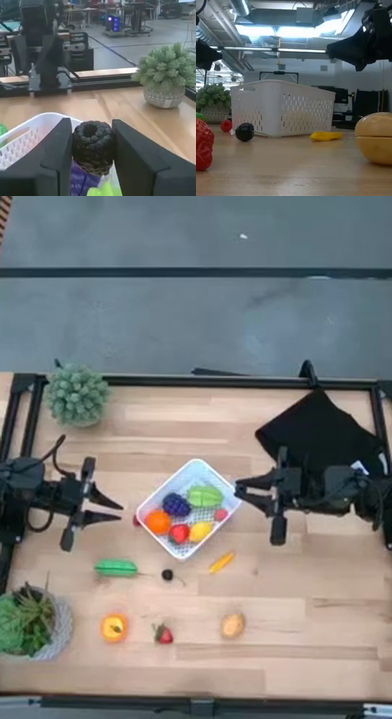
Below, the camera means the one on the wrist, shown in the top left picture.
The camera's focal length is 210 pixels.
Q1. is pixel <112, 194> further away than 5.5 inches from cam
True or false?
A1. true

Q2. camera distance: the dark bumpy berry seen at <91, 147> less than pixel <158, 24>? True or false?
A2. true

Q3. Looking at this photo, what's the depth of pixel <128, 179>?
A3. About 3.2 inches.

